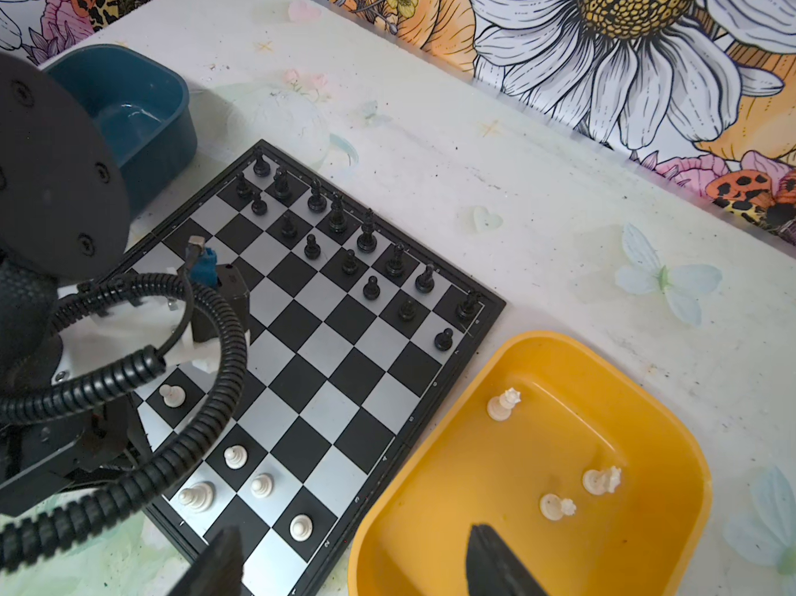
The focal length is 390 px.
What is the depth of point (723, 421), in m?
0.346
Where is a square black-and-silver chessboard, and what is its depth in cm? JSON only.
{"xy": [352, 376], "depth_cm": 33.1}
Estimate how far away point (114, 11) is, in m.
0.611
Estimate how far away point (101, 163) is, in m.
0.130
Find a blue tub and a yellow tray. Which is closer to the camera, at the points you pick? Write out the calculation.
Blue tub: at (133, 95), depth ≈ 46.8 cm
Yellow tray: at (606, 559), depth ≈ 29.0 cm
Comparison: 29.0 < 46.8
Closer: yellow tray
